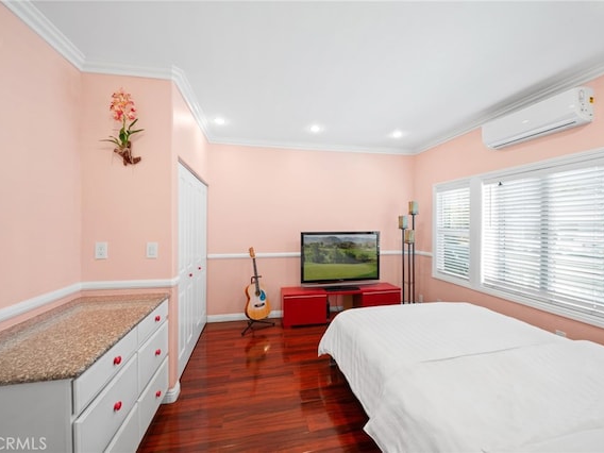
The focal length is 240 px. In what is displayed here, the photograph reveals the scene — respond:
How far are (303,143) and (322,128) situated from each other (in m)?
0.61

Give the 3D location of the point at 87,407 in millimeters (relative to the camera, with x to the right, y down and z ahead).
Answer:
(-899, 758, 1003)

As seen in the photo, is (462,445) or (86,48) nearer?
(462,445)

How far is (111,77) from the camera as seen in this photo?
1.84 m

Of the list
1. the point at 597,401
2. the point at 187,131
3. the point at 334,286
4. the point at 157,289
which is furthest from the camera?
the point at 334,286

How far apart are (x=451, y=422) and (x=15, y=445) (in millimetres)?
1704

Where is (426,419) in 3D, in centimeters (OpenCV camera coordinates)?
(54, 84, 105)

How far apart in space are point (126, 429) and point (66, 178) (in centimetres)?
161

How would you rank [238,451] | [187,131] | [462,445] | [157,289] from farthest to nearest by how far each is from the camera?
[187,131]
[157,289]
[238,451]
[462,445]

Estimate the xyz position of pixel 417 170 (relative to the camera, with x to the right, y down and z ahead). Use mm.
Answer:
(1961, -957, 4094)

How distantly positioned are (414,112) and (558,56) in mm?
1133

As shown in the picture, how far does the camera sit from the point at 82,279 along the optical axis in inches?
70.4

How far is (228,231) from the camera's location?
3553 mm

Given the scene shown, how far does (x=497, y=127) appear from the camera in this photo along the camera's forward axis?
257cm

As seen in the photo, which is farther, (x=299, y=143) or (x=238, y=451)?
(x=299, y=143)

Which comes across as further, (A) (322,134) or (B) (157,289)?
(A) (322,134)

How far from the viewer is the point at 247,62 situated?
1876 mm

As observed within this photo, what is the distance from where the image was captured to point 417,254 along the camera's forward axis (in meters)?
4.05

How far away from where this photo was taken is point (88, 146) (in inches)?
70.3

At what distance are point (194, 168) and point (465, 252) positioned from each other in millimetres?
3534

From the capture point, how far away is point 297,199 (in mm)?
3778

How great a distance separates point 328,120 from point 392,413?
2.85m

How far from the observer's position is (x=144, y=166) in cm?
187
